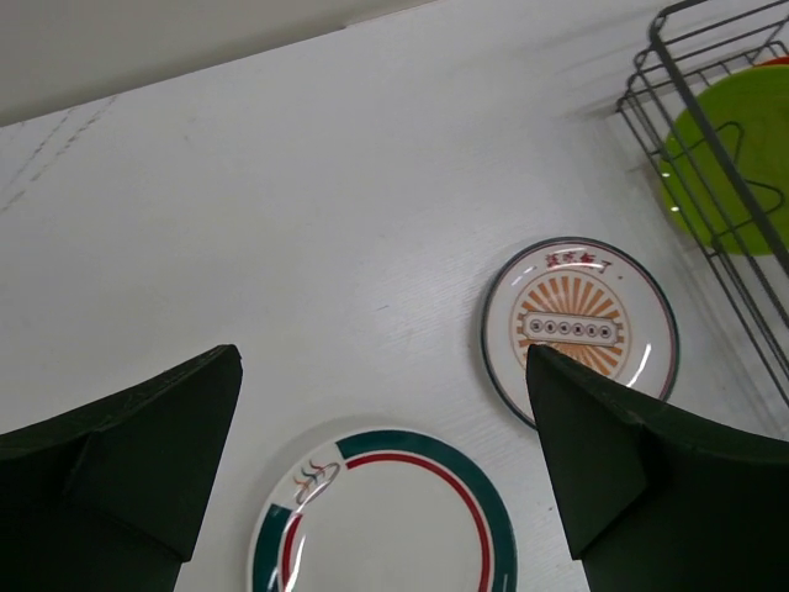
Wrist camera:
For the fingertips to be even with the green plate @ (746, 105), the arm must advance 28.3cm.
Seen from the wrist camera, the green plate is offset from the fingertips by 28.8cm right.
